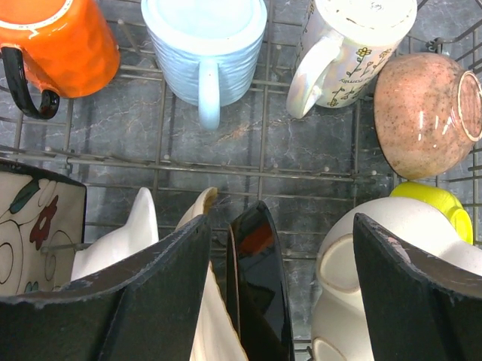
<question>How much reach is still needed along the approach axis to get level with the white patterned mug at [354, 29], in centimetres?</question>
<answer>The white patterned mug at [354, 29]: 16.6cm.</answer>
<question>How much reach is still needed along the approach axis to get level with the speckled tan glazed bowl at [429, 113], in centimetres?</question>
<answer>The speckled tan glazed bowl at [429, 113]: 14.1cm.</answer>
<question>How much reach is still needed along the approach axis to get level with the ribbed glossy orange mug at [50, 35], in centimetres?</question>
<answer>The ribbed glossy orange mug at [50, 35]: 15.7cm.</answer>
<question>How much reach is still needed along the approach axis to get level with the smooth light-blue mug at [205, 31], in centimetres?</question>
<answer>The smooth light-blue mug at [205, 31]: 17.9cm.</answer>
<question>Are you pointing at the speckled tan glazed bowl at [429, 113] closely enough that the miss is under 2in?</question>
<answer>no</answer>
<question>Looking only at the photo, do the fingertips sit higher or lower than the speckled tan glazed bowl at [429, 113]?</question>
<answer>In the photo, the fingertips appear lower than the speckled tan glazed bowl at [429, 113].</answer>
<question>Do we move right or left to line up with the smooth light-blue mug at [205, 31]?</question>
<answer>From what I can see, left.</answer>
